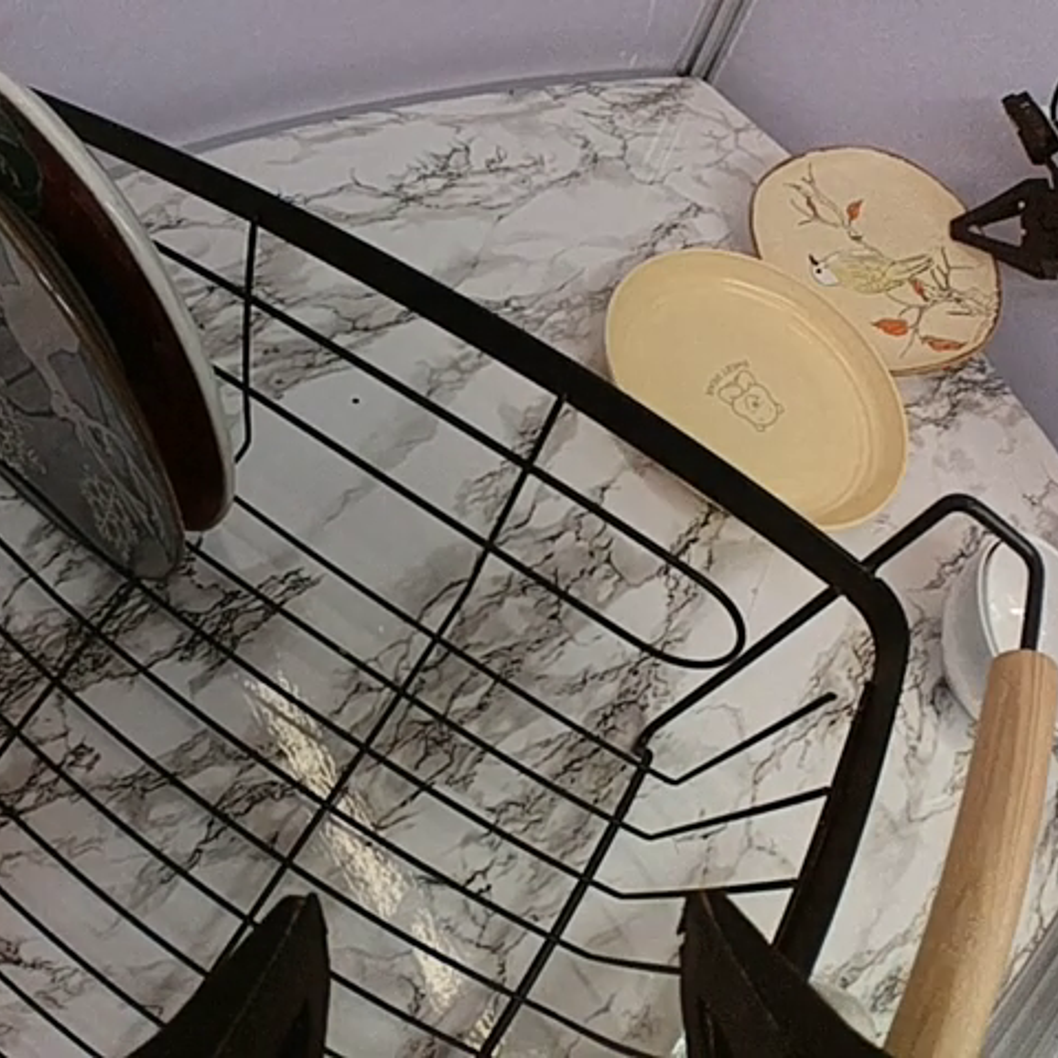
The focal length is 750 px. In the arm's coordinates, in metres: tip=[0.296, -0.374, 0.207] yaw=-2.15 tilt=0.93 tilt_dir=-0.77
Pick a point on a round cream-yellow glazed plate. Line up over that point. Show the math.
Round cream-yellow glazed plate: at (743, 358)
Spot straight below the gripper: (387, 917)
Offset right in the image ~ 0.200 m
Offset up in the image ~ 0.306 m
Image right, in the arm's axes = (cos(yaw), sin(yaw)) = (cos(-2.15), sin(-2.15)) = (-0.547, -0.837)
Image up, in the arm's axes = (-sin(yaw), cos(yaw)) = (0.837, -0.547)
Move = offset right * image right + offset up * image up = 0.200 * (-0.547, -0.837) + 0.306 * (0.837, -0.547) = (0.147, -0.335) m
Target = tip + move = (0.296, -0.374) + (0.147, -0.335) = (0.443, -0.709) m
Distance to move = sqrt(0.147**2 + (-0.335)**2) = 0.366 m
Lined up before moving (within 0.02 m)? 0.366 >= 0.02, so no
